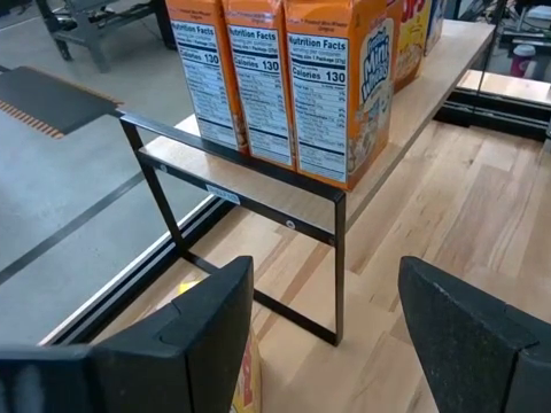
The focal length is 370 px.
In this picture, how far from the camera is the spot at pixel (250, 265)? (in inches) 3.9 inches
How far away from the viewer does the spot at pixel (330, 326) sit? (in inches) 13.5 inches
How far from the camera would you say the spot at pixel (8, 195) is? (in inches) 79.8 inches
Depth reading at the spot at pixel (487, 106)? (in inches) 22.0 inches
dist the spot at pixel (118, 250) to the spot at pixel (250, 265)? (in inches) 66.0 inches
